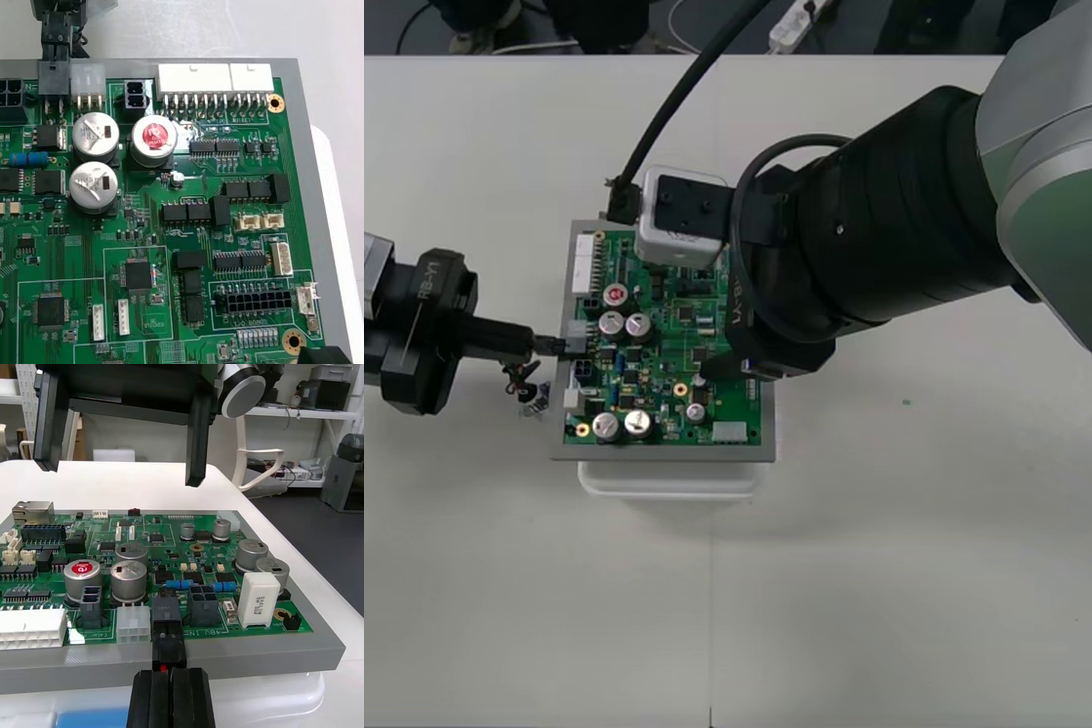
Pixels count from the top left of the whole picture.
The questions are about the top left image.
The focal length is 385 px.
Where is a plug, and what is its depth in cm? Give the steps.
Position in the image: (53, 75)
Edges: (38, 78), (69, 78)
Apparent size = 69 - 38 = 31 px
True size: about 1.2 cm
Distance = focal length * true size / apparent size = 385 * 1.2 / 31 = 14.9 cm
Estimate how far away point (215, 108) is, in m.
0.163
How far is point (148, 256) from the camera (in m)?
0.150
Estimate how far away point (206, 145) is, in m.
0.162
